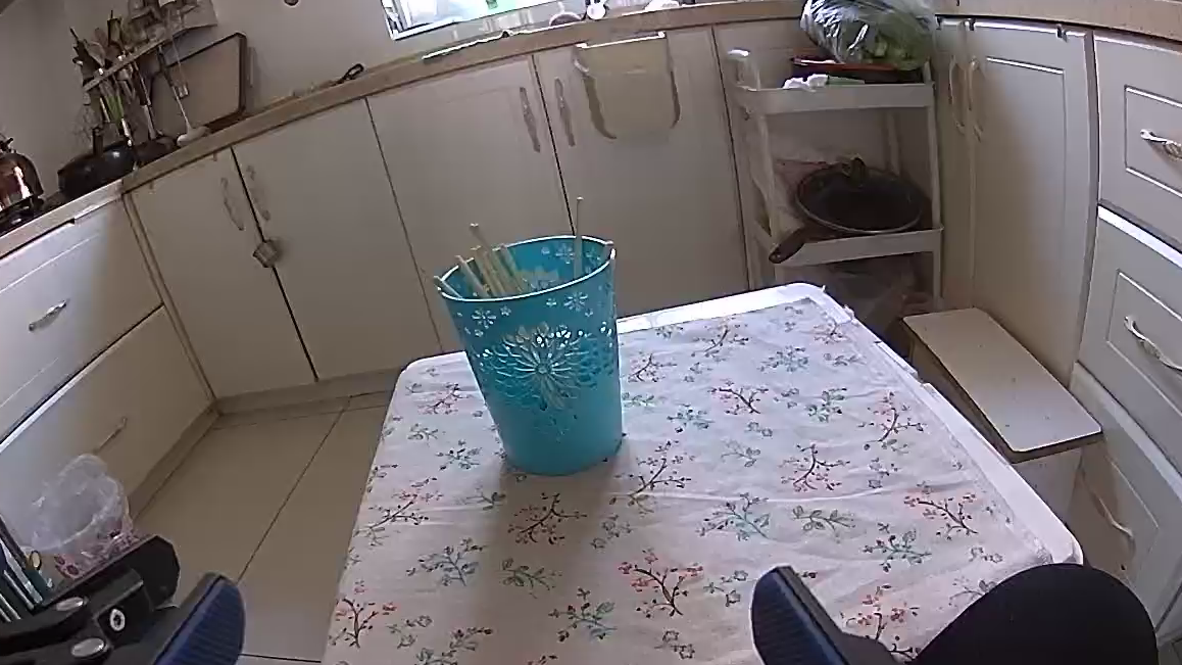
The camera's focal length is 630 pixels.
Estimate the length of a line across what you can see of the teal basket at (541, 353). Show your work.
True span ~ 19.3 cm
Edges: (526, 241), (538, 473)
Span in pixels = sqrt((538 - 526)**2 + (473 - 241)**2) = 232 px
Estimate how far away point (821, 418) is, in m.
0.470
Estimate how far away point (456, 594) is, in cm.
41.0
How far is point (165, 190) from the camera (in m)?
1.395
